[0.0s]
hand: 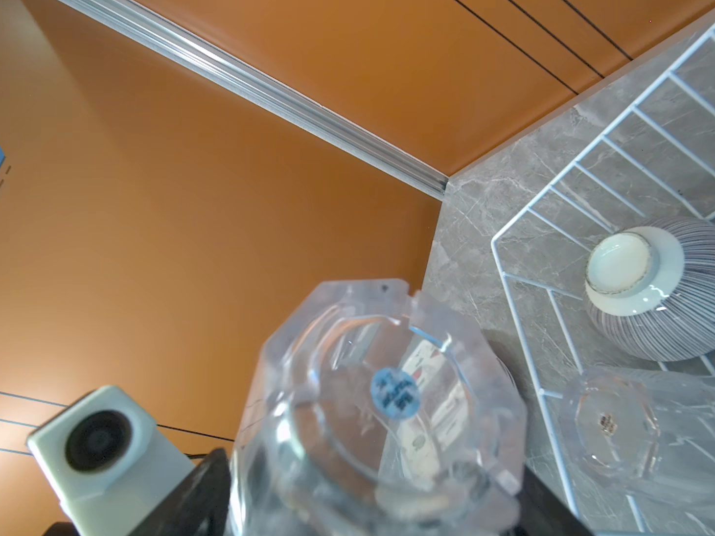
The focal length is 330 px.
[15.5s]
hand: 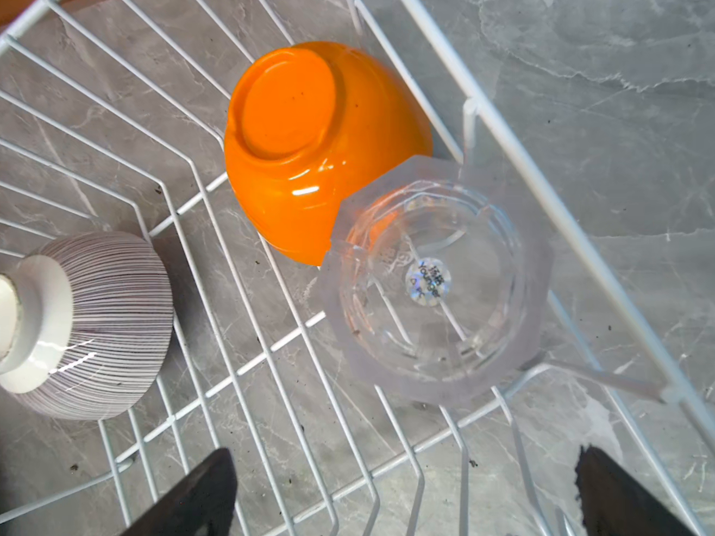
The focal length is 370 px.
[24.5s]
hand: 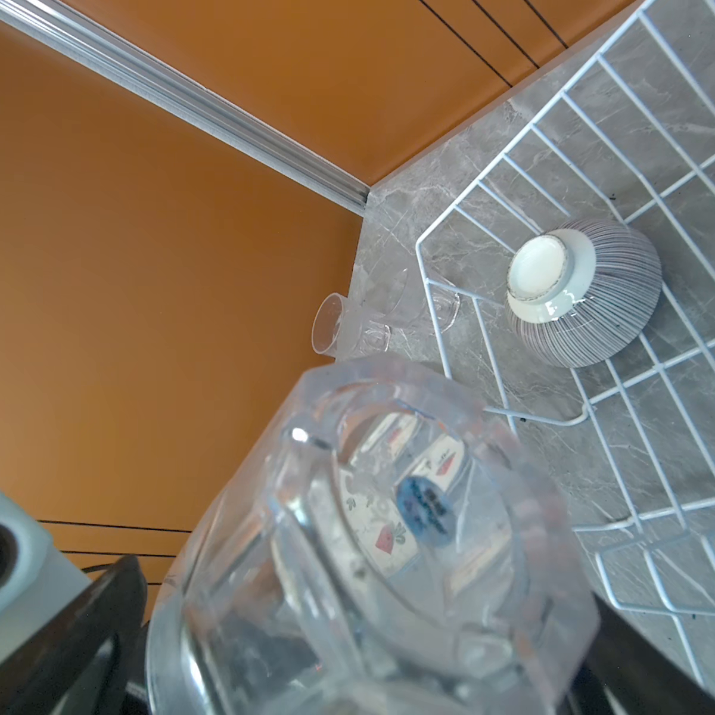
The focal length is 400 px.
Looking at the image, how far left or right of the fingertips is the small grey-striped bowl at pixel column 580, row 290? Right 174 millimeters.
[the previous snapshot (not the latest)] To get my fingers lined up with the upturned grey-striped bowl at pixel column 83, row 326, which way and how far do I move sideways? Left 170 millimeters.
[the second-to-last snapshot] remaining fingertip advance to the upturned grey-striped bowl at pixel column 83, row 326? About 99 millimeters.
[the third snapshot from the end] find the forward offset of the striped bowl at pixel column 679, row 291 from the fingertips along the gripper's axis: About 142 millimeters.
